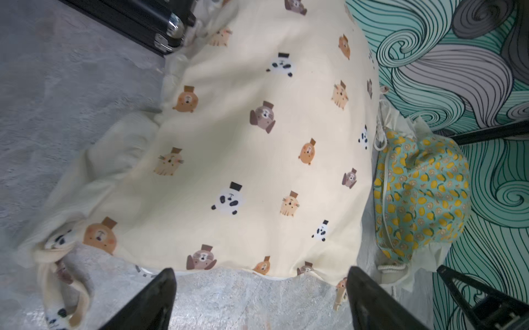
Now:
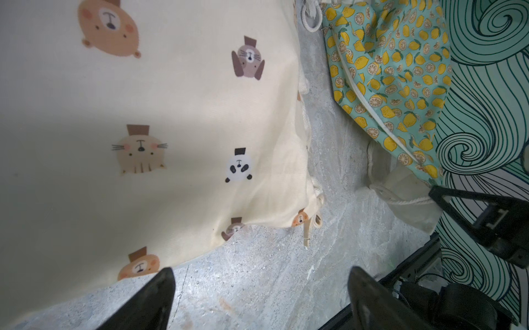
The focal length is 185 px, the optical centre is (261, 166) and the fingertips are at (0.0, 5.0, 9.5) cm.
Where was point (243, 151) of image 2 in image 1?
[327, 223]
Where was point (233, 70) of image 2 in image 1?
[341, 181]
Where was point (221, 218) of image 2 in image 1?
[299, 259]
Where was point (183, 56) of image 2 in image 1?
[325, 169]
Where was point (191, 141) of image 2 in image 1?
[309, 208]
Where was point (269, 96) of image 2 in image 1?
[351, 198]
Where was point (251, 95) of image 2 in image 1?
[344, 195]
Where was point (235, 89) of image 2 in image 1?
[338, 190]
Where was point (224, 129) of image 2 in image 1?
[324, 208]
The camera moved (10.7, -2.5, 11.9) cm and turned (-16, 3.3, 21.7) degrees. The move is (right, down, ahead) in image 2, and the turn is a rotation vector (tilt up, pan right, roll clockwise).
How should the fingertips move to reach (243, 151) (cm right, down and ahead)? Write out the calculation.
Match in image 1: (327, 223)
Lens distortion: small
Without the rotation = (327, 223) rotated by (16, -3.3, -21.7) degrees = (320, 145)
Disparity in x = 320 − 243 = 77 px
Pixels from centre = 320 − 261 = 59 px
Depth = (focal length × move right − pixels from centre × move ahead) ÷ disparity = (185 × 10.7 − 59 × 11.9) ÷ 77 = (1979.5 − 702.1) ÷ 77 = 1277.4 ÷ 77 = 16.6 cm
Right of the camera = (x − centre x) × depth ÷ focal length = (243 − 261) × 16.6 ÷ 185 = -1.6 cm
Down from the camera = (y − centre y) × depth ÷ focal length = (151 − 166) × 16.6 ÷ 185 = -1.3 cm
Offset = (right, down, depth) − fingertips = (-1.6, -1.3, 16.6) − (0.0, 5.0, 9.5) = (-1.6, -6.3, 7.1) cm
Is that point where the fingertips would close? no
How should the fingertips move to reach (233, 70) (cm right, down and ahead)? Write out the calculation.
Match in image 1: (341, 181)
Lens distortion: small
Without the rotation = (341, 181) rotated by (16, -3.3, -21.7) degrees = (322, 101)
Disparity in x = 322 − 233 = 89 px
Pixels from centre = 322 − 261 = 61 px
Depth = (focal length × move right − pixels from centre × move ahead) ÷ disparity = (185 × 10.7 − 61 × 11.9) ÷ 89 = (1979.5 − 725.9) ÷ 89 = 1253.6 ÷ 89 = 14.1 cm
Right of the camera ≈ -2.1 cm
Down from the camera ≈ -6.8 cm
Offset = (right, down, depth) − fingertips = (-2.1, -6.8, 14.1) − (0.0, 5.0, 9.5) = (-2.1, -11.8, 4.6) cm
Is that point where the fingertips would close? no
